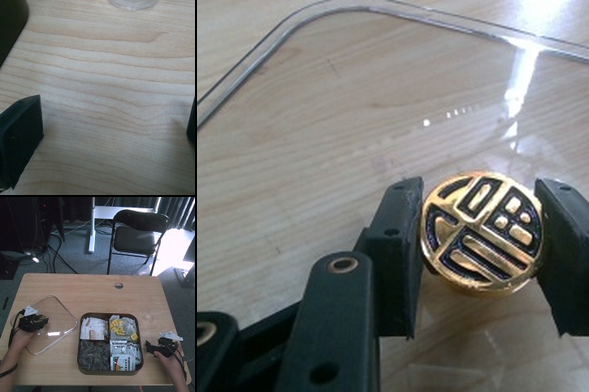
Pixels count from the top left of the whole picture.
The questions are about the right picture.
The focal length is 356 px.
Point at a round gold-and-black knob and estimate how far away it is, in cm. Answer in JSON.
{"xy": [483, 234], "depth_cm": 8.5}
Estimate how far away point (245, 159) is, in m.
0.136
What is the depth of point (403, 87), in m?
0.160
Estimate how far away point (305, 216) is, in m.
0.124
